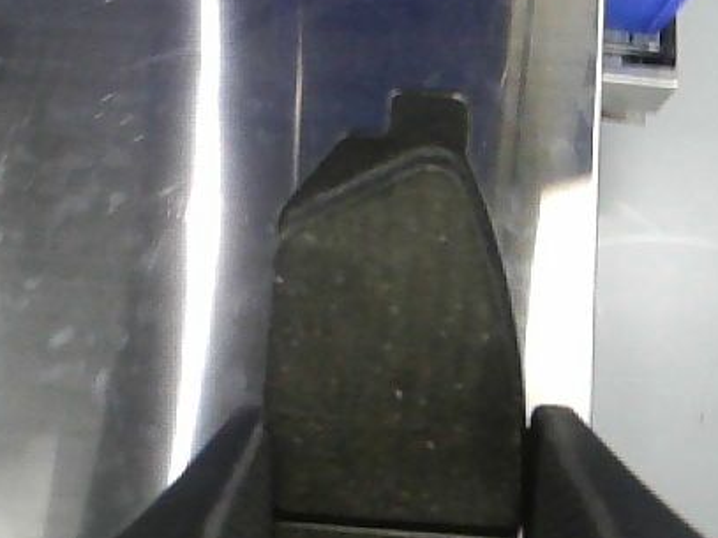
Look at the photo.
How much distance separates the camera from the surface at (x=374, y=330)?
a: 0.062 meters b: 0.115 meters c: 0.033 meters
-> b
Please identify which of the surface at (x=708, y=531) and the surface at (x=32, y=270) is nearest the camera.
a: the surface at (x=32, y=270) b: the surface at (x=708, y=531)
-> a
Give the range difference of the surface at (x=447, y=530) relative to the surface at (x=588, y=508).
a: 0.025 meters b: 0.040 meters c: 0.065 meters
-> a
distance from camera to the surface at (x=634, y=140)?
a: 2.335 meters b: 1.218 meters
-> b
I want to know how far the surface at (x=597, y=73) is from the camera.
a: 0.350 meters b: 0.631 meters c: 0.194 meters
-> a
Estimate the true distance between the surface at (x=447, y=530) and the surface at (x=634, y=140).
a: 3.219 meters b: 0.719 meters c: 1.953 meters d: 1.185 meters
-> d
